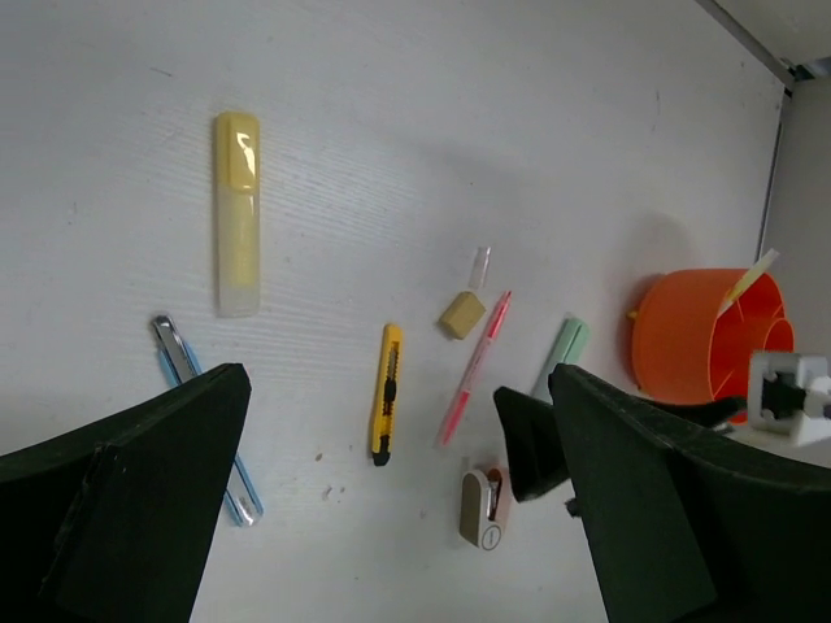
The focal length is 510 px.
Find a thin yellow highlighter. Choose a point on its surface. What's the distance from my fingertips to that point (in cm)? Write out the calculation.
Where the fingertips would meet: pixel (399, 374), depth ≈ 14.9 cm
Thin yellow highlighter: pixel (238, 129), depth ≈ 28.9 cm
Forward = object depth − fingertip depth = 28.9 − 14.9 = 14.0 cm
Right of the fingertips ≈ -9.8 cm
Down from the fingertips ≈ -12.5 cm
Total distance = √(forward² + right² + down²) = √(14.0² + (-9.8)² + (-12.5)²) = 21.2 cm
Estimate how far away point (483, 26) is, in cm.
38.9
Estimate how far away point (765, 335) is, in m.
0.442
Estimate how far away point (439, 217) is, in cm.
38.4
